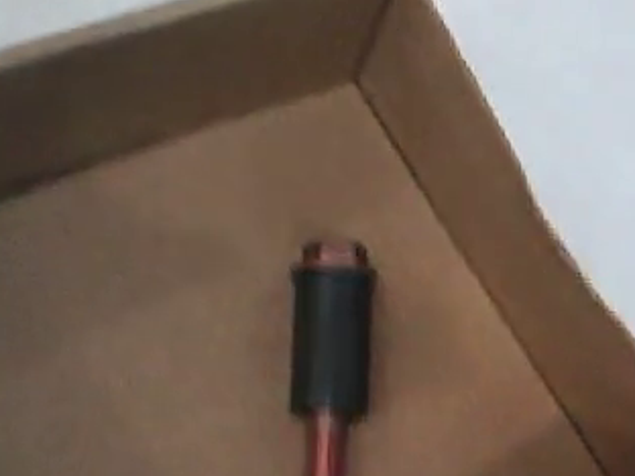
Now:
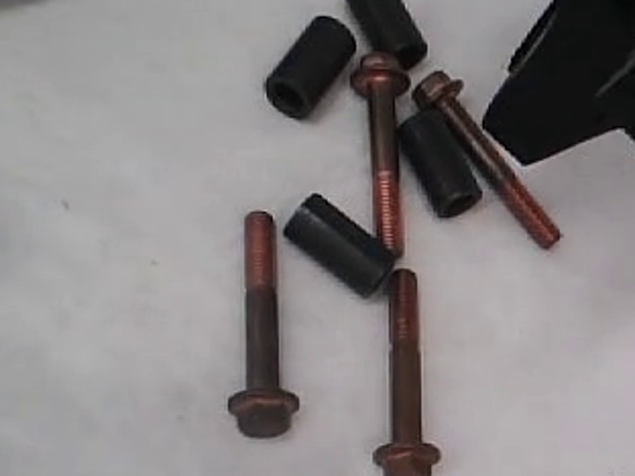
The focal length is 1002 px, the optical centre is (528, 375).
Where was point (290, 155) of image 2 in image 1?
out of view
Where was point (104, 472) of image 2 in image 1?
out of view
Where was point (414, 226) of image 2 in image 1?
out of view
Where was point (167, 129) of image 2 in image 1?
out of view
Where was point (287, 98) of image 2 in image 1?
out of view
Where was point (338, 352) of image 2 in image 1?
out of view
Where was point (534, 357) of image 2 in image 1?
out of view
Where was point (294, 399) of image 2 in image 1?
out of view
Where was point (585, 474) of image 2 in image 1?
out of view
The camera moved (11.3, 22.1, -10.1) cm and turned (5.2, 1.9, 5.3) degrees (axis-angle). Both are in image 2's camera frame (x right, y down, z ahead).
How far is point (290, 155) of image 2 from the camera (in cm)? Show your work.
Same point in image 1: out of view, so can't triangulate
Estimated depth ≈ 32.5 cm
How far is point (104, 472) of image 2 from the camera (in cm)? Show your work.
Same point in image 1: out of view, so can't triangulate
Estimated depth ≈ 27.1 cm
